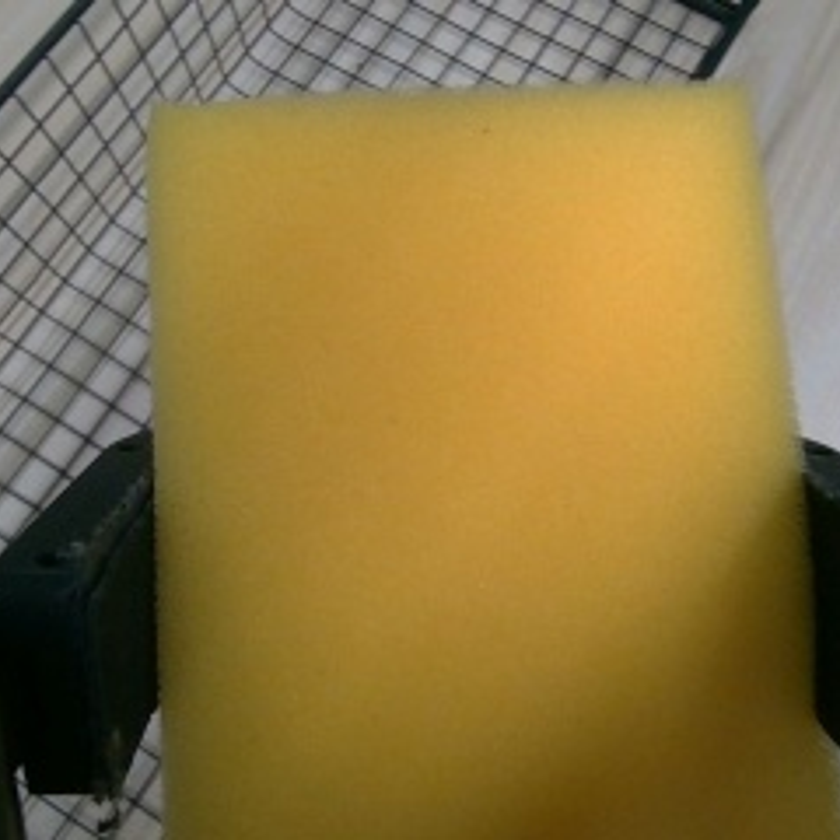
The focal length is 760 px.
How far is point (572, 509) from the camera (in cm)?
7.7
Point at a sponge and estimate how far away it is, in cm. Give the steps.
Position in the image: (467, 456)
Endpoints: (155, 476), (798, 461)
Apparent span = √((798 − 155)² + (476 − 461)²) = 643 px
Real span ≈ 6.9 cm
Distance = focal length × real span ÷ apparent span = 760 × 6.9 ÷ 643 = 8.2 cm
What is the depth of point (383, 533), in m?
0.076
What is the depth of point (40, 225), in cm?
25.9
